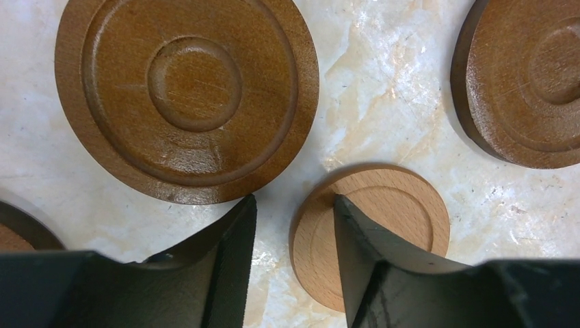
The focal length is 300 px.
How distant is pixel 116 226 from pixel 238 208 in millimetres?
74

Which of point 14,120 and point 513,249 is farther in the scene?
point 513,249

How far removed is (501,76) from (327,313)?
15.9cm

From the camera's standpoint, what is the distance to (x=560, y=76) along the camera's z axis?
14.9 centimetres

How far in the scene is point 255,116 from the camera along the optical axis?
13.4cm

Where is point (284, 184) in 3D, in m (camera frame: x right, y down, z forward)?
(-0.006, 0.010, 0.153)

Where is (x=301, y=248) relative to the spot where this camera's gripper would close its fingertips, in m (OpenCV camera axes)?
(0.004, 0.025, 0.007)

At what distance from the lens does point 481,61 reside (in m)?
0.139

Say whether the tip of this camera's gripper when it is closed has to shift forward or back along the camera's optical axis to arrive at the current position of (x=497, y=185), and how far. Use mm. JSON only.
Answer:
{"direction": "forward", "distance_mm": 19}

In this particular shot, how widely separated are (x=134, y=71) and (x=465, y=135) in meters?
0.165

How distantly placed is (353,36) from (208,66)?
0.068 metres

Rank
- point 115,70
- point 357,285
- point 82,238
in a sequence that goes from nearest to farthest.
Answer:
point 357,285, point 115,70, point 82,238

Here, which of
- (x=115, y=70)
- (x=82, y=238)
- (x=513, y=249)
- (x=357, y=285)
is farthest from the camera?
(x=513, y=249)

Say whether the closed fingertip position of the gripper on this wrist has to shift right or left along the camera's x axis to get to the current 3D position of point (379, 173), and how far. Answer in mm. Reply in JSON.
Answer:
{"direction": "right", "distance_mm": 43}

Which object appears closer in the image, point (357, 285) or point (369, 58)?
point (357, 285)

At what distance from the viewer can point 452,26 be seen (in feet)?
0.468

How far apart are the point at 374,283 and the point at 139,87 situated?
0.119 metres

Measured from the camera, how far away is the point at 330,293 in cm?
16.6

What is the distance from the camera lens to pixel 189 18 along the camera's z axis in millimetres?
121

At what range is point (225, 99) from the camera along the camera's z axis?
132mm

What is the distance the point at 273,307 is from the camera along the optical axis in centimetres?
17.2

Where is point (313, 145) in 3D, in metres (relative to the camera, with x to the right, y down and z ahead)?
(0.009, -0.009, 0.150)

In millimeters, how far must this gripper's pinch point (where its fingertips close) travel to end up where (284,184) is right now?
11

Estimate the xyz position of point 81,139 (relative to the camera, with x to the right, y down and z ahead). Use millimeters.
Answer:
(-92, -10, 126)

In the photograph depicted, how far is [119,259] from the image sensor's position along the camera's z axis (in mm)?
154

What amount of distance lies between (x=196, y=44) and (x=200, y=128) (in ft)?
0.118

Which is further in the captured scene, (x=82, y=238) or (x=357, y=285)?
(x=82, y=238)
